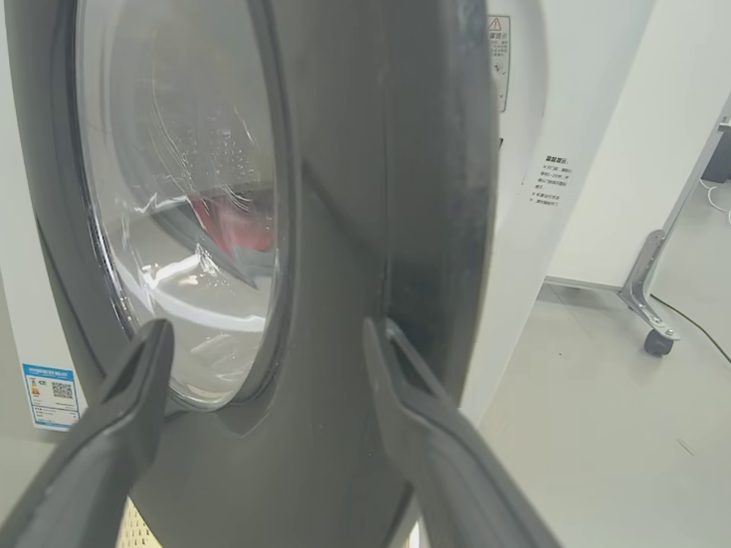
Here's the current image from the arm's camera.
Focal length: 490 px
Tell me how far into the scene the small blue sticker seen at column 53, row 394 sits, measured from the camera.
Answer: approx. 52.5 cm
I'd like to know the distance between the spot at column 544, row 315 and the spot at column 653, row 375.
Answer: approx. 21.7 cm
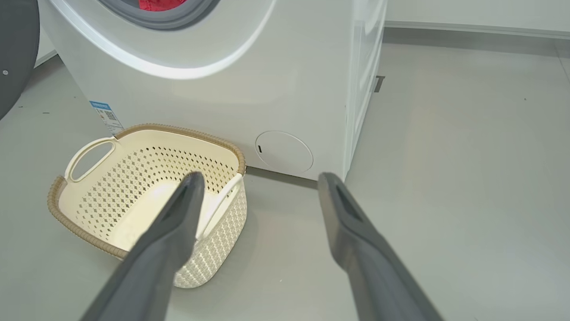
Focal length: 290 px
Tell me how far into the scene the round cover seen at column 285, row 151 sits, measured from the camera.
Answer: approx. 49.5 cm
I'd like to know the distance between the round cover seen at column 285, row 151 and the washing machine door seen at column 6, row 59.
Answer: approx. 44.5 cm
